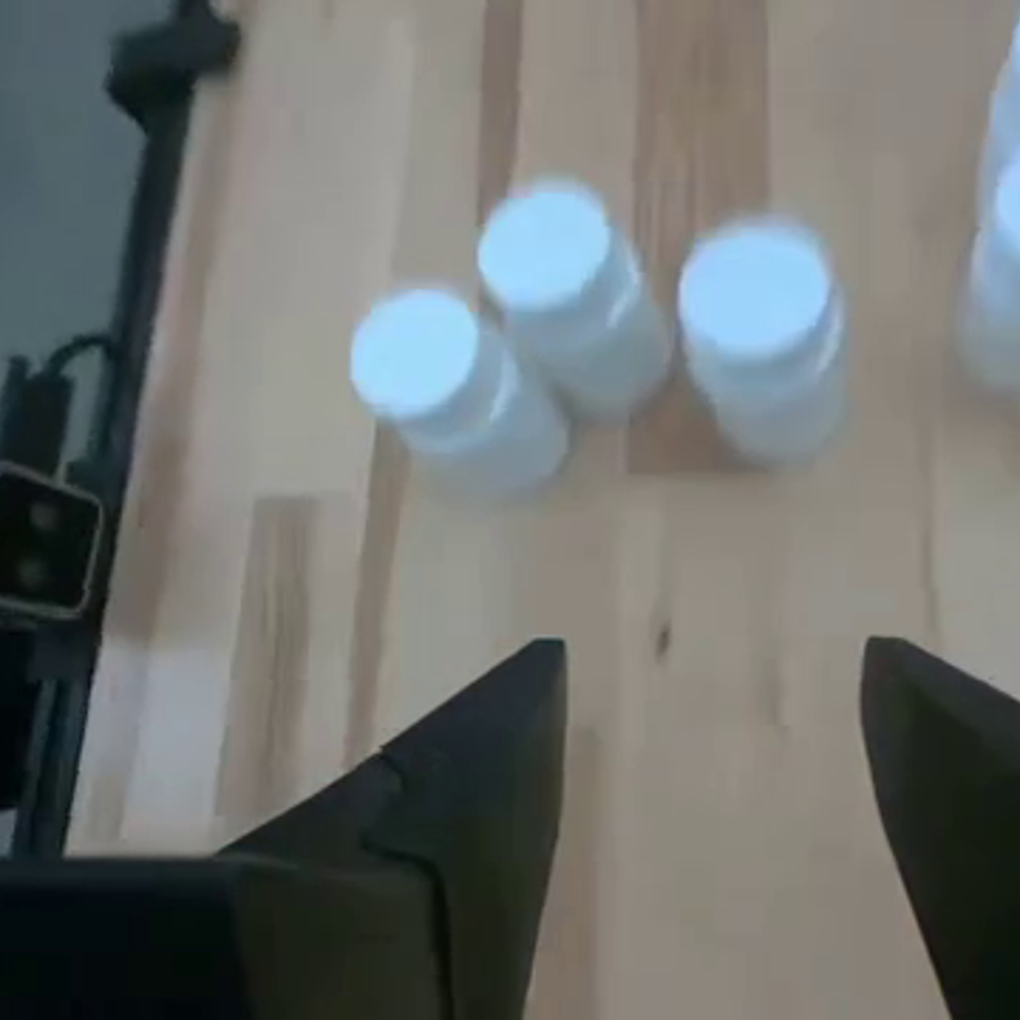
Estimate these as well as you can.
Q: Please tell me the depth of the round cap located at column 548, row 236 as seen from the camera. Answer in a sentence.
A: I'd say 23.1 centimetres.
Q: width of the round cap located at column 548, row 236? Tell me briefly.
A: Just about 3.4 centimetres.
